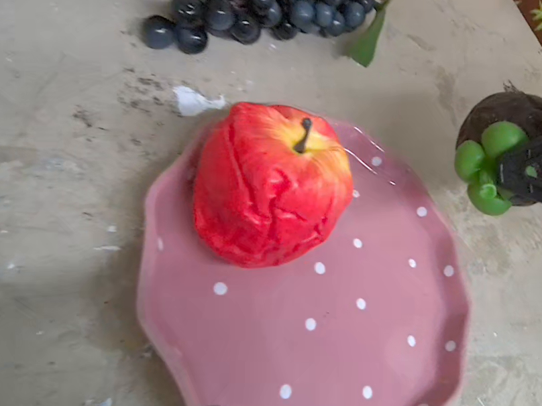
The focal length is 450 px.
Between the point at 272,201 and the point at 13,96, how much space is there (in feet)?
0.459

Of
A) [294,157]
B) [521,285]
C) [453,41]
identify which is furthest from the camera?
[453,41]

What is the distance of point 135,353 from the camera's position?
0.222 m

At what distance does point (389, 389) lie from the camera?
0.245 metres

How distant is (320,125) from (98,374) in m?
0.135

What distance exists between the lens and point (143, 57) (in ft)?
0.966

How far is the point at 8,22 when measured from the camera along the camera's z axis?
0.895ft

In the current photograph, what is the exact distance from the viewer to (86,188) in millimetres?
247

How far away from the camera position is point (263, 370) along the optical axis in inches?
8.93

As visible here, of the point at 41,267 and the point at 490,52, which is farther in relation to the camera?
the point at 490,52

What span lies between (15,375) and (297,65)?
239 millimetres

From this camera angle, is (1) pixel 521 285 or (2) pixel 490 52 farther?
(2) pixel 490 52

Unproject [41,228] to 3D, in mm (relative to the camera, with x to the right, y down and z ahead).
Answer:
(-94, 10, 233)

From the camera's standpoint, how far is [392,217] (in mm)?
300

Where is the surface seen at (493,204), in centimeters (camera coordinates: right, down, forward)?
(11.5, 0.1, 21.5)

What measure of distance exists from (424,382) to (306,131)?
0.502ft

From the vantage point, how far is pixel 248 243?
0.699ft
